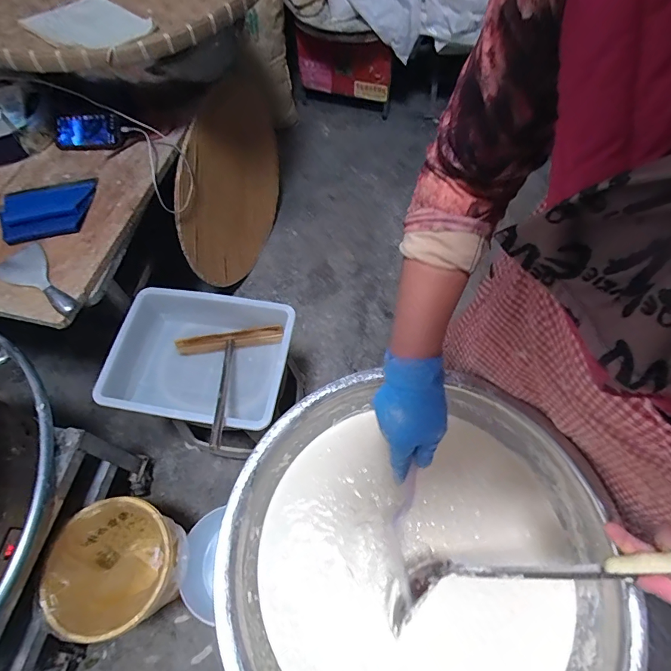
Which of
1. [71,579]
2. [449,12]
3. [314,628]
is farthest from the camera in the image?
[449,12]

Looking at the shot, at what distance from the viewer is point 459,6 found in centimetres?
141.8

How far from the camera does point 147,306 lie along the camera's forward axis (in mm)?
912

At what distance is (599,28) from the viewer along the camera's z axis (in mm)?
174

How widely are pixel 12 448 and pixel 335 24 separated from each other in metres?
1.591

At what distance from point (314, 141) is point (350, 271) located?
0.645 meters

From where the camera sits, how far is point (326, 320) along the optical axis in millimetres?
1396

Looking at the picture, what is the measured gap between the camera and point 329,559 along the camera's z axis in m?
0.642

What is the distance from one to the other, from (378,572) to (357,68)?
1754 mm

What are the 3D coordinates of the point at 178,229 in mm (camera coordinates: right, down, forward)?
(-398, -268, 1052)

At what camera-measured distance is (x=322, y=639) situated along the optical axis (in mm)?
592

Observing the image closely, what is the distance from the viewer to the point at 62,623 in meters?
0.763

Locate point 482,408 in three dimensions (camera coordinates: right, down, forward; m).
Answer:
(0.247, 0.122, 0.701)

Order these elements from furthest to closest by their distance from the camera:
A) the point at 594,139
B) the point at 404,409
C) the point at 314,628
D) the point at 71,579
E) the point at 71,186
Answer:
the point at 71,186
the point at 71,579
the point at 314,628
the point at 404,409
the point at 594,139

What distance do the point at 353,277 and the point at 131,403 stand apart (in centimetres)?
86.8

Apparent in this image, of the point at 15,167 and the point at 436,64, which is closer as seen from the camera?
the point at 15,167

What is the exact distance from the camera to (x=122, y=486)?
107.4 cm

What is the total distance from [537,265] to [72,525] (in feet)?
3.235

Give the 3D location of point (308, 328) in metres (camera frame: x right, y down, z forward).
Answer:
(-0.089, -0.024, 1.362)

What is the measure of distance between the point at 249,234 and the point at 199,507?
860 millimetres

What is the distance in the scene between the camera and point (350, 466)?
712 mm

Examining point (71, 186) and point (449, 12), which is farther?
point (449, 12)

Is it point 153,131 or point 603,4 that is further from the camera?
point 153,131
